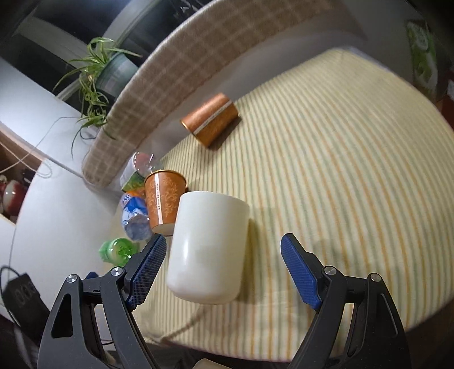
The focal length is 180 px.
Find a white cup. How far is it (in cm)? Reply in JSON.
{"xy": [208, 250], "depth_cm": 13.1}
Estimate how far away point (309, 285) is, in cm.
6.8
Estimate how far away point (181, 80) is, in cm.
31.2
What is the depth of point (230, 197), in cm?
15.0
